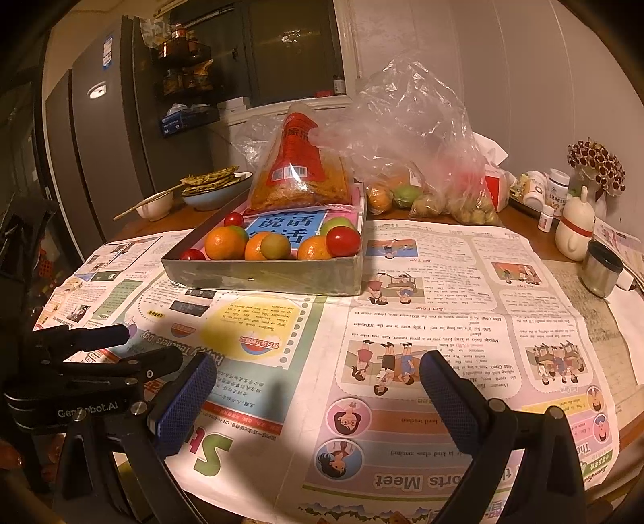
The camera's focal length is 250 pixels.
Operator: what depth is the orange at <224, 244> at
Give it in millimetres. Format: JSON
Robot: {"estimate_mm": 220}
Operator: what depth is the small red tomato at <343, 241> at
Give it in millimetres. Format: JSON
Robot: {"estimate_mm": 195}
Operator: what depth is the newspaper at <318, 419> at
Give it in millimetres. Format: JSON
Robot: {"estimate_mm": 135}
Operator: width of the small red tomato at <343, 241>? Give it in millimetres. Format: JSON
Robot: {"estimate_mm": 28}
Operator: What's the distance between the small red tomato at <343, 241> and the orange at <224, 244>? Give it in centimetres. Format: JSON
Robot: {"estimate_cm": 11.1}
